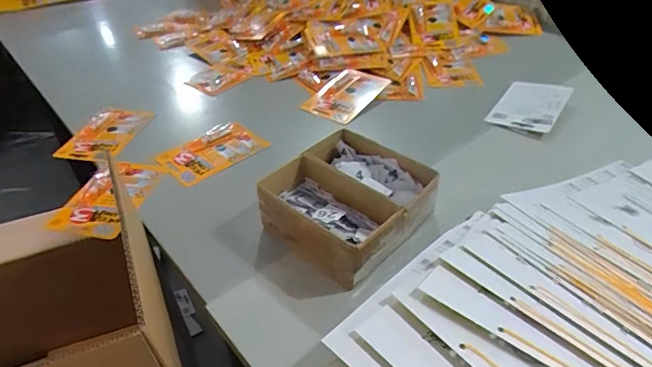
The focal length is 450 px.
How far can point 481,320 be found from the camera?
1.308 feet

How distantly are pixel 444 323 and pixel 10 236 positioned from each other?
62.3 centimetres

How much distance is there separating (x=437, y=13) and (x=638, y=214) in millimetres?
626

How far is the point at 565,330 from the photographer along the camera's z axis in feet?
1.300

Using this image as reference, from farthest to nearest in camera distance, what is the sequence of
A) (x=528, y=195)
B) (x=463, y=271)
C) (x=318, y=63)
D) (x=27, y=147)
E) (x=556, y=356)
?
(x=27, y=147) > (x=318, y=63) > (x=528, y=195) > (x=463, y=271) > (x=556, y=356)

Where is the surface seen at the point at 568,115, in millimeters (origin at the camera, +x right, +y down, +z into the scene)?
(411, -115, 772)

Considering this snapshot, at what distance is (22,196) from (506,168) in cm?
193.6

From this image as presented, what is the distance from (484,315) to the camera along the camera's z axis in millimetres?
402

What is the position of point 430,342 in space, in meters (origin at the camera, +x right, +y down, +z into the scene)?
(0.090, 0.137, 0.393)

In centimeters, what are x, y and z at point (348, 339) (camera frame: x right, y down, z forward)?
(2.0, 13.7, 39.9)

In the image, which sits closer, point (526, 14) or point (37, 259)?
point (37, 259)

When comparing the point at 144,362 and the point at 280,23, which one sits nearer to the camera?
the point at 144,362

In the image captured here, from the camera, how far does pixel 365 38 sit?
0.956 meters

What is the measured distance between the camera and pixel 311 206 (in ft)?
1.958

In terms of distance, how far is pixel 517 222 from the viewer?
0.530 metres

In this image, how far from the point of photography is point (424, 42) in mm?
987

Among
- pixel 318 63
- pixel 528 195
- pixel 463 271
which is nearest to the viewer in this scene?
pixel 463 271

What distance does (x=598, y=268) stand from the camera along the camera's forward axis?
0.472 m

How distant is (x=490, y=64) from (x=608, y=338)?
686 millimetres

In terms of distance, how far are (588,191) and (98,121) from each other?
2.614ft

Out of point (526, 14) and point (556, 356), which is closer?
point (556, 356)

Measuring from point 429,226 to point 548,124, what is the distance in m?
0.311

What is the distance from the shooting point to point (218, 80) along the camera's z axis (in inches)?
35.19
